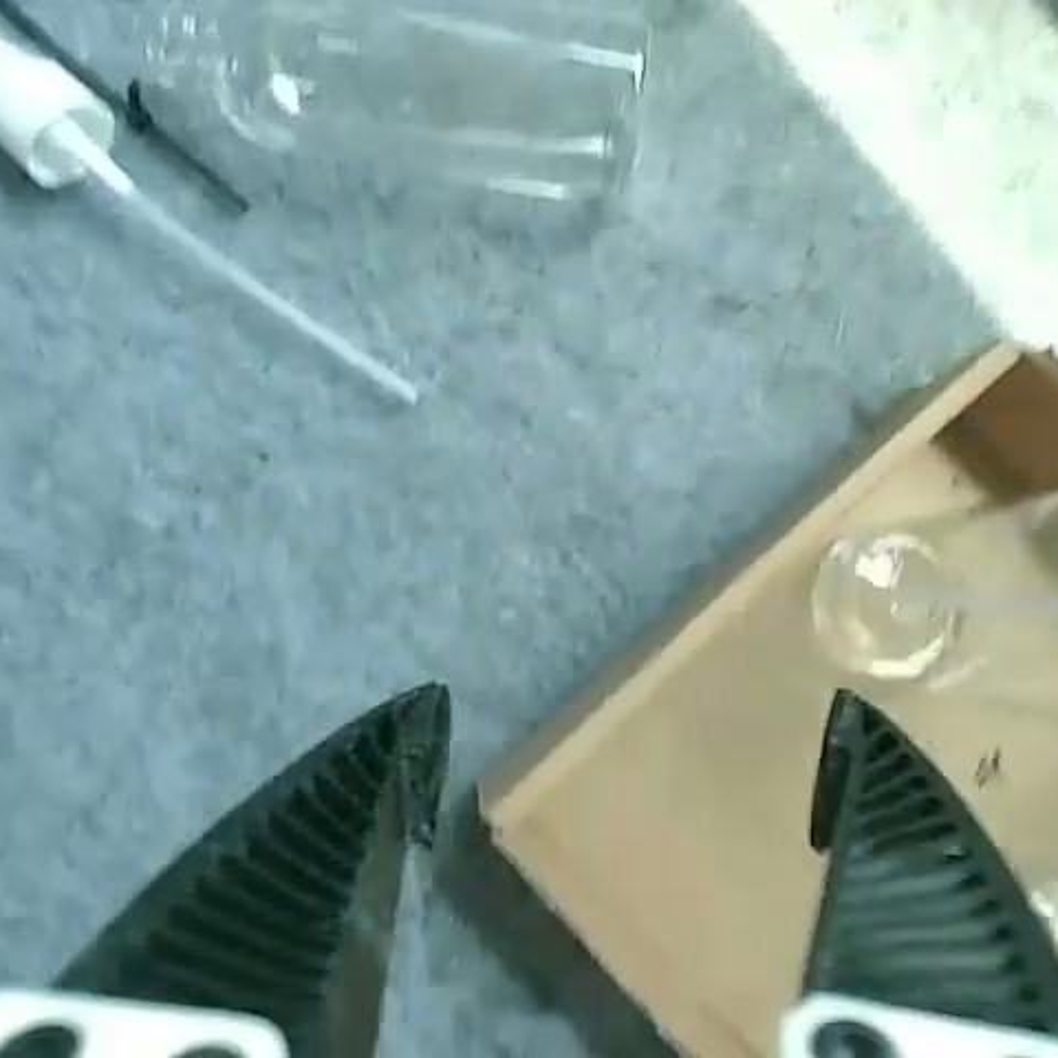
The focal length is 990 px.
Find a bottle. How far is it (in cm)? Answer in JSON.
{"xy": [503, 100], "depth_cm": 24.6}
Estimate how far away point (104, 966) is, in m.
0.07
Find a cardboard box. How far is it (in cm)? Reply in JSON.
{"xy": [649, 814], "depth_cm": 23.0}
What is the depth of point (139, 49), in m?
0.24
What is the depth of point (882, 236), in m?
0.25
